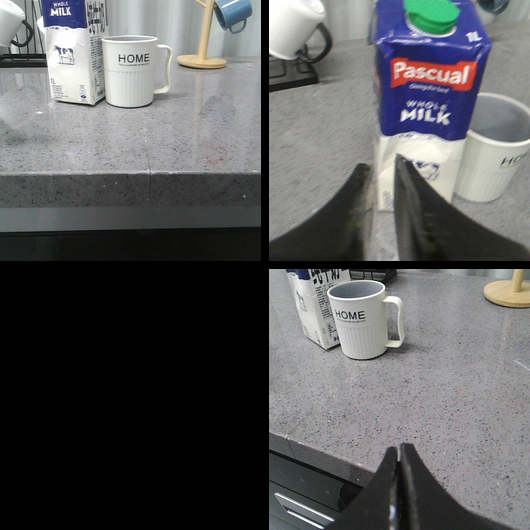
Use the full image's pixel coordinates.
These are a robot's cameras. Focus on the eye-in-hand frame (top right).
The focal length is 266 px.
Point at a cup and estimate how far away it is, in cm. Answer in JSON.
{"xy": [497, 153], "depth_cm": 23.5}
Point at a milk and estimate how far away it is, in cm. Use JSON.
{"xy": [431, 98], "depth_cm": 18.8}
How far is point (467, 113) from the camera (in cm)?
19.6
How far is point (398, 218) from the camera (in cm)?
10.6
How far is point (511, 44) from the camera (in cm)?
65.1
